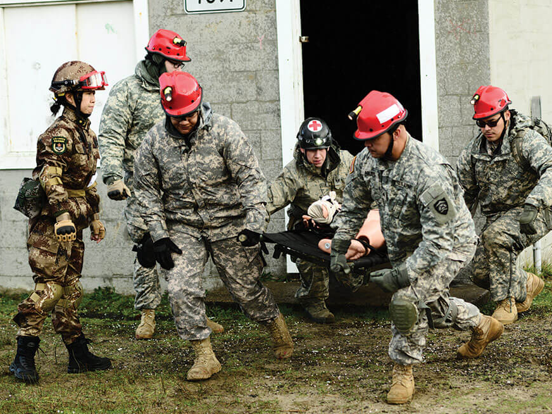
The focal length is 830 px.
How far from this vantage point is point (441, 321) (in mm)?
5173

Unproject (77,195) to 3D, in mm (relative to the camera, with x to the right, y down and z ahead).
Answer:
(-1409, -79, 5892)

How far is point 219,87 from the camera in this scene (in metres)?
8.10

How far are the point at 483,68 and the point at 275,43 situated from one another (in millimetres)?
1981

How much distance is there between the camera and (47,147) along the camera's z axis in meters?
5.66

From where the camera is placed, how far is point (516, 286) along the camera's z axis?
22.0 ft

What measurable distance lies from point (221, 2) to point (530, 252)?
3.92 meters

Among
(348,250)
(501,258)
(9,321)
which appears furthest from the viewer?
(9,321)

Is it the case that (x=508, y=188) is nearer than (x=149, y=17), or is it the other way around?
(x=508, y=188)

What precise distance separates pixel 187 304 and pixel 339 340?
5.09ft

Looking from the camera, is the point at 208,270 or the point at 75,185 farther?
the point at 208,270

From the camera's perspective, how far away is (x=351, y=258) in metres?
5.28

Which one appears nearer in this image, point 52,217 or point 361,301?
point 52,217

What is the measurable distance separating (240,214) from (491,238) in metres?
2.15

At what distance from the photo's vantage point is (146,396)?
5379 mm

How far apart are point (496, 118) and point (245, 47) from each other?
8.77 ft

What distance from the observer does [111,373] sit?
19.5ft

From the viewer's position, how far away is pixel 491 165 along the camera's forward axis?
21.9 feet

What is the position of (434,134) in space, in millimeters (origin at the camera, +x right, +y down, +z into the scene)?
(1443, -659, 7488)

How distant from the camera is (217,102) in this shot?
812cm

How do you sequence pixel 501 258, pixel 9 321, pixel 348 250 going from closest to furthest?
1. pixel 348 250
2. pixel 501 258
3. pixel 9 321

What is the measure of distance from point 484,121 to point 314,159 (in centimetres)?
140

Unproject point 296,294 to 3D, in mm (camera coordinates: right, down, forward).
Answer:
(183, 781, 7346)
